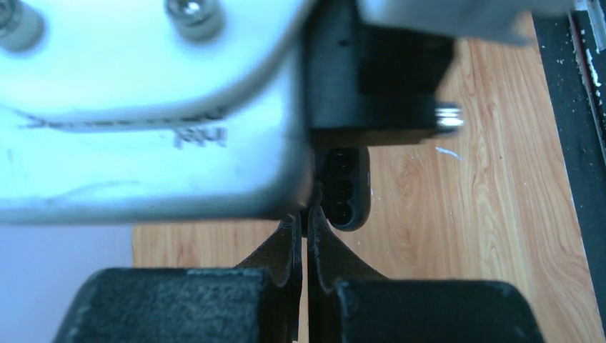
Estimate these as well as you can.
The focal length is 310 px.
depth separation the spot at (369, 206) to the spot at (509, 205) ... 0.143 metres.
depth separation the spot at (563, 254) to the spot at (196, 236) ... 0.222 metres.
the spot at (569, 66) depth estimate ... 0.335 metres.
